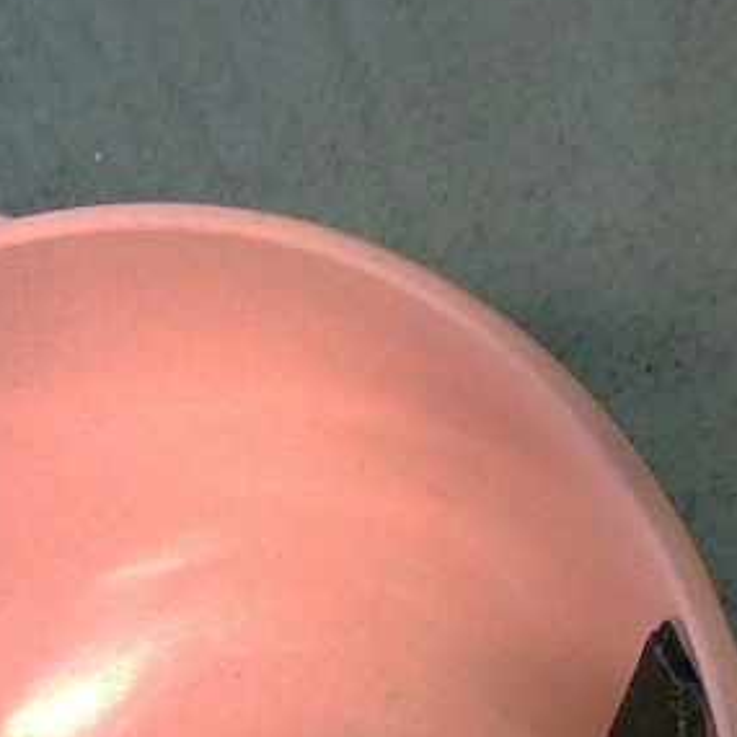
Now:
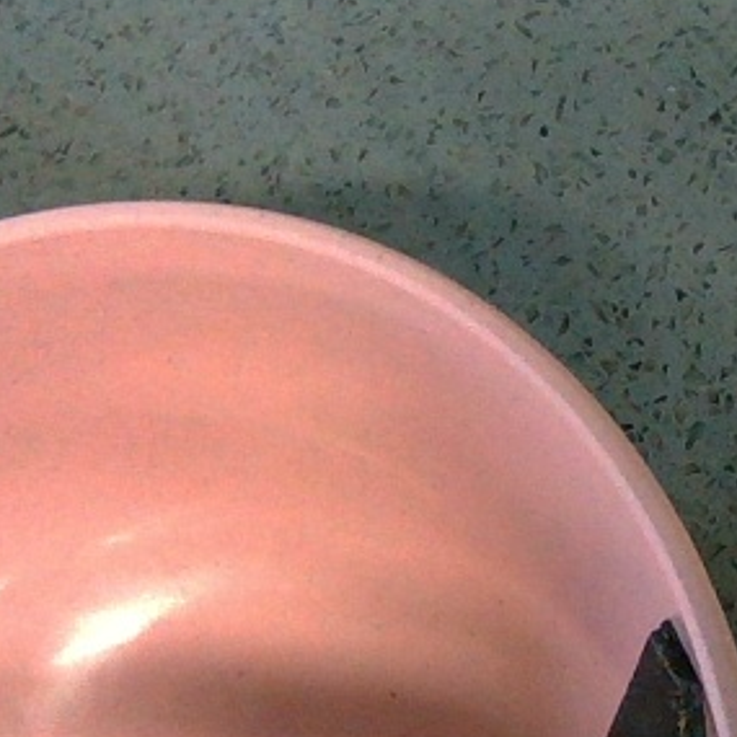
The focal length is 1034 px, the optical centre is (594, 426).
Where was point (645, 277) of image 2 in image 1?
hidden
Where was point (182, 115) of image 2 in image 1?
hidden
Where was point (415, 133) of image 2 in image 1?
hidden
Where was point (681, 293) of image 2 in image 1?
hidden
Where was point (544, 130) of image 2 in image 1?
hidden
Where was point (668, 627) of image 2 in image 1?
on the gripper
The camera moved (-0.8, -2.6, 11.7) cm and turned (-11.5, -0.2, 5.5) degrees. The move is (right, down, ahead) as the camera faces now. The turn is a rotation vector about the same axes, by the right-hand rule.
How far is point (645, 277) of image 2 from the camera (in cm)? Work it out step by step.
In image 1: hidden, so can't triangulate
Depth by eye ≈ 16.1 cm
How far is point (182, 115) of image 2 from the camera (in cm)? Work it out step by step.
In image 1: hidden, so can't triangulate
Depth by eye ≈ 18.3 cm
